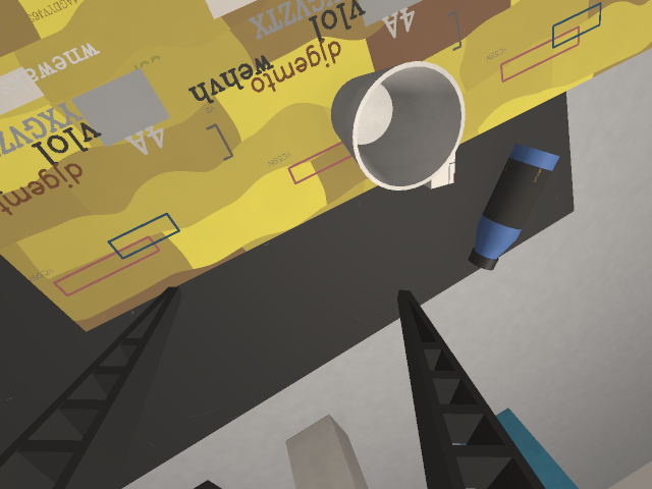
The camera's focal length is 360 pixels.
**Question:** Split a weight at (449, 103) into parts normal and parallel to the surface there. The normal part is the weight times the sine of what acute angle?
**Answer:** 9°

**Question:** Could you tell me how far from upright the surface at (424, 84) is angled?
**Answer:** 9°

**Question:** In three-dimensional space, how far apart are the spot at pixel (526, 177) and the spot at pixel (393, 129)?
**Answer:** 15.0 centimeters

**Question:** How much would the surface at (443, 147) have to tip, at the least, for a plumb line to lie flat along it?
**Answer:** 9°

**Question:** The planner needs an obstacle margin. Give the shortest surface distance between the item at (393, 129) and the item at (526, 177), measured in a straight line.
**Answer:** 13.4 centimeters

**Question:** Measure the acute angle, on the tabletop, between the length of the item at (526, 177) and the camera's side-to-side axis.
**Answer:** 74°

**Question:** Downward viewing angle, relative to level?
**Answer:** 57°

